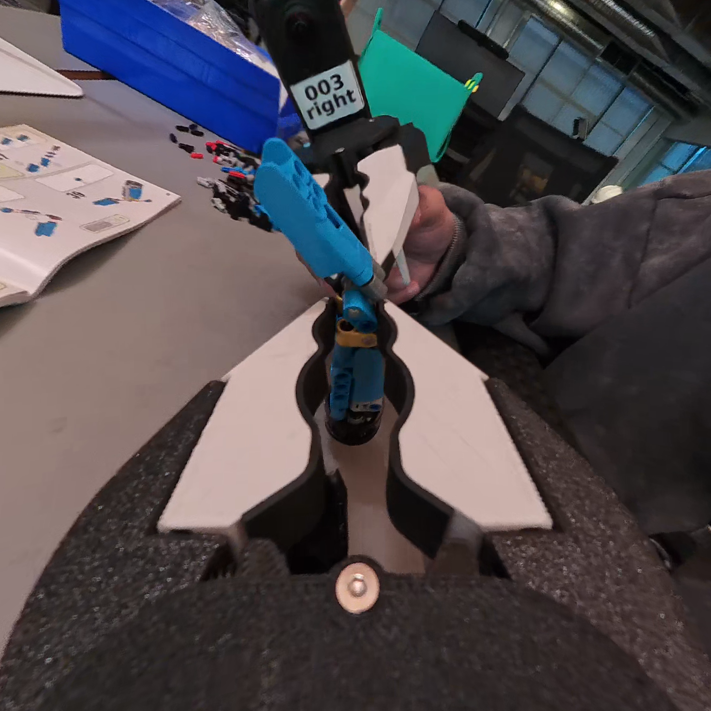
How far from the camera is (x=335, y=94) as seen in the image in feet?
0.75

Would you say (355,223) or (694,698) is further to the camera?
(355,223)

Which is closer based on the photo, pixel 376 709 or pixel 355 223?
pixel 376 709

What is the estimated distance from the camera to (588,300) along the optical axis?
376mm

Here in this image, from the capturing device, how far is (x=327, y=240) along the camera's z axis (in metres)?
0.11

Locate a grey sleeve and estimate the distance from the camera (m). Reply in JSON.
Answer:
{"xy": [574, 252], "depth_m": 0.375}

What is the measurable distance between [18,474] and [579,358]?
1.389 ft

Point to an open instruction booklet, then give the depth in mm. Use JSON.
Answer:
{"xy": [18, 207], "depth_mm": 226}

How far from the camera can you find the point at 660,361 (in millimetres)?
318

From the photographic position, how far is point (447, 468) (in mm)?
73

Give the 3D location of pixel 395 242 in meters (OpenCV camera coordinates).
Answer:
(0.016, -0.046, 0.151)

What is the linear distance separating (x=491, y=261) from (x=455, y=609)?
0.33m

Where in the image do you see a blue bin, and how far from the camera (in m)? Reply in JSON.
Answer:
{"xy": [162, 53], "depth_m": 0.464}

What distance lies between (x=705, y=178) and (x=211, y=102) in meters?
0.56

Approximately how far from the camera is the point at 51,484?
15.0cm

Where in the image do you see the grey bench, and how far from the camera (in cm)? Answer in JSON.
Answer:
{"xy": [112, 356], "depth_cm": 20.1}

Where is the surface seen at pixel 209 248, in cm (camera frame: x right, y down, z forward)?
(-11.9, -9.0, 31.2)

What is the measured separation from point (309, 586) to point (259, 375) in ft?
0.17

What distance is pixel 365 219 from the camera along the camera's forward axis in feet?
0.51

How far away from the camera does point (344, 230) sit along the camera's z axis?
0.12 m
